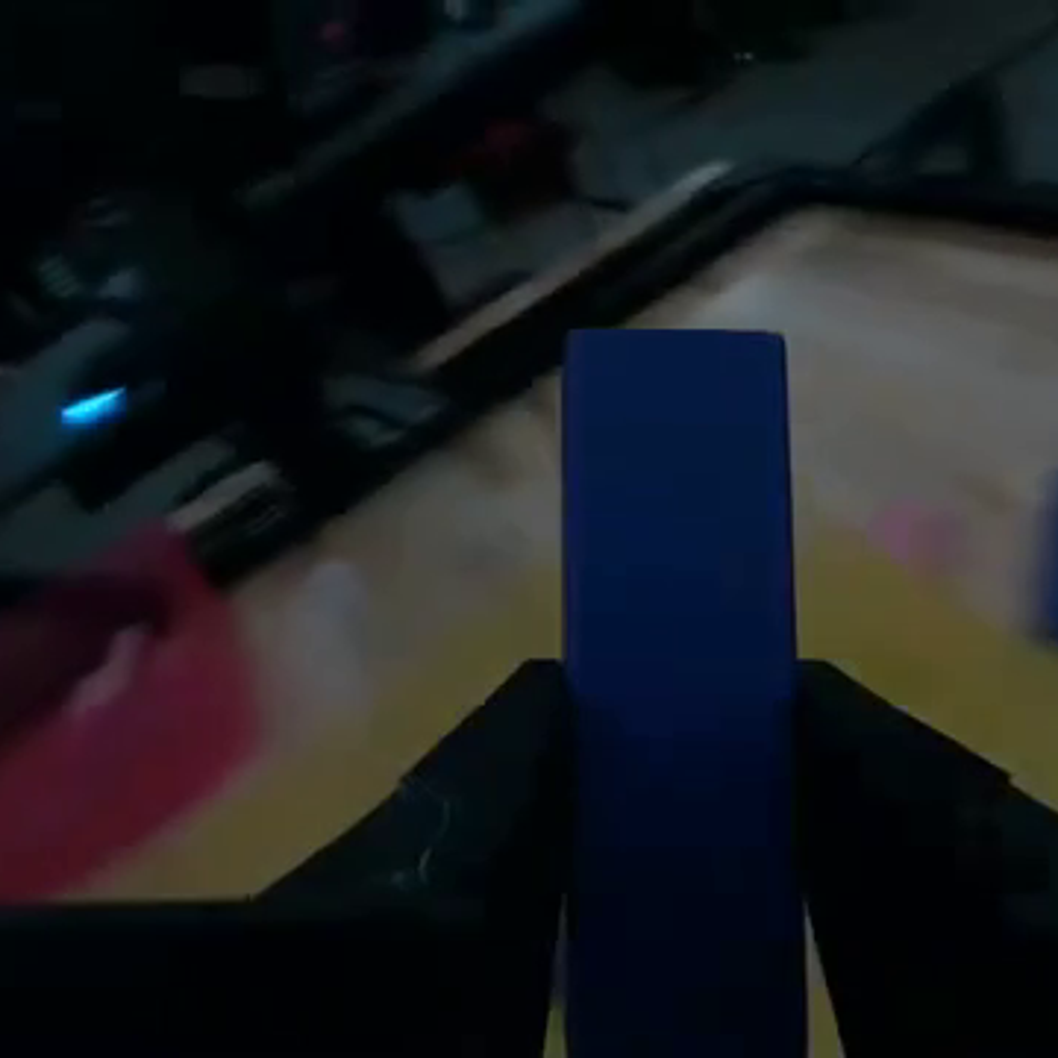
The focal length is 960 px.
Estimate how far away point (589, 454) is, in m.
0.097
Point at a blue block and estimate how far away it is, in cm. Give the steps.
Pixel: (674, 706)
Edges: (570, 695), (790, 692)
Span in pixels = sqrt((790 - 570)^2 + (695 - 692)^2) = 220 px
Actual span: about 2.2 cm
Depth = focal length * actual span / span in pixels = 960 * 2.2 / 220 = 9.6 cm
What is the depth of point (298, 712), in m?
0.445
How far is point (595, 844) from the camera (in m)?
0.091
